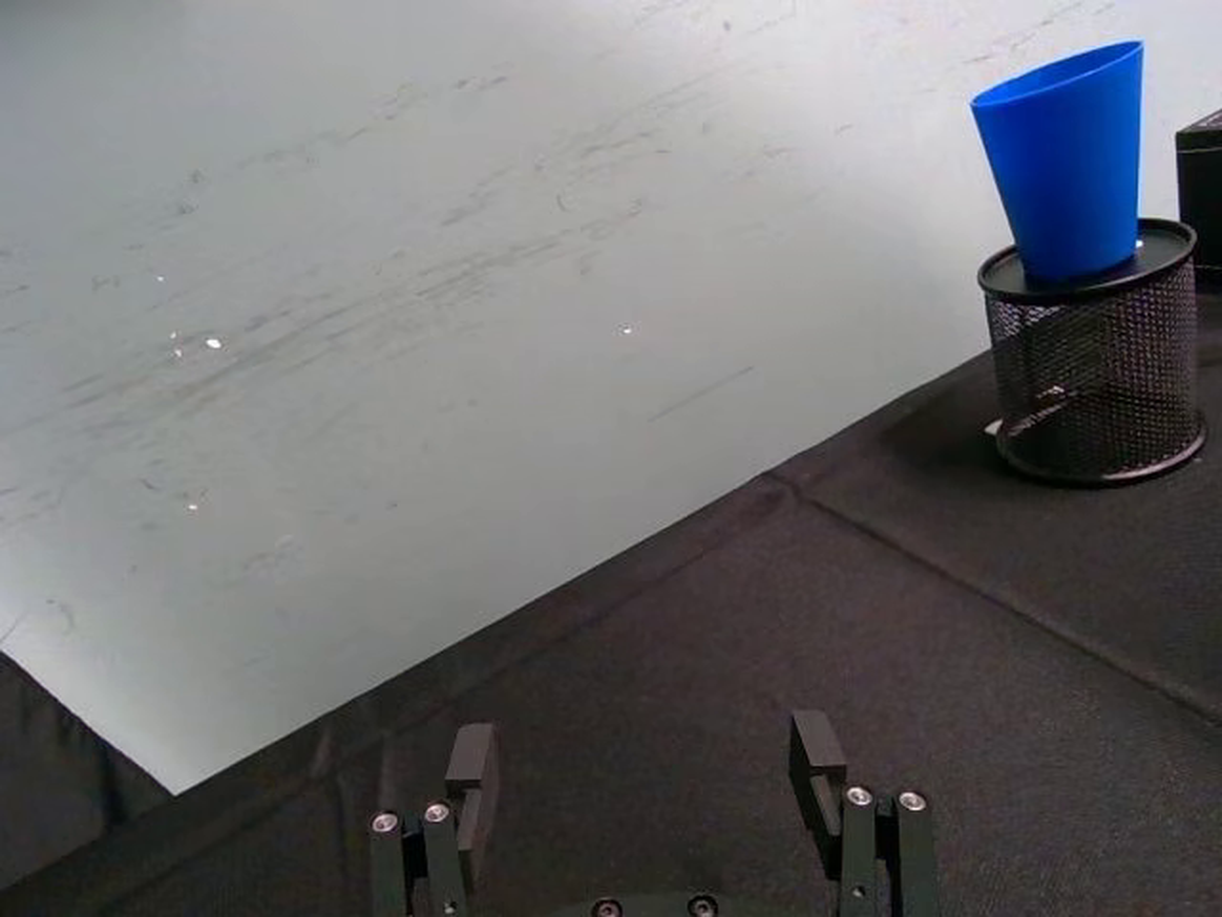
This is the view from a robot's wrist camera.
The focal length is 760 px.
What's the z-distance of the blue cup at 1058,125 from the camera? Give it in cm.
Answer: 29.4 centimeters.
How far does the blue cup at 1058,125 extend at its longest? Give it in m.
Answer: 0.094 meters.
